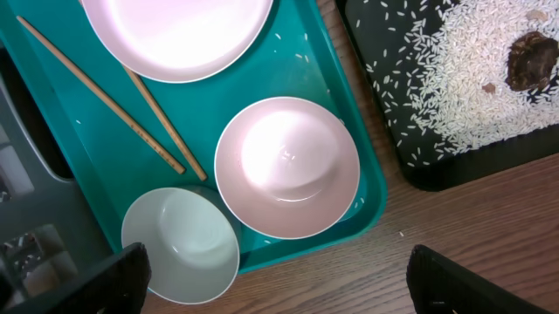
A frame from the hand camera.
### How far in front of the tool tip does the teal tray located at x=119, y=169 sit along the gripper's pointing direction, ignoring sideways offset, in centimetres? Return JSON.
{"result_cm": 20.9}

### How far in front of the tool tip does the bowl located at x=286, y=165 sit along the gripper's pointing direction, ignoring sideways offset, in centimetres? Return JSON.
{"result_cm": 17.8}

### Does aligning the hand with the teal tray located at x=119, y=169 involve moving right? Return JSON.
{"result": false}

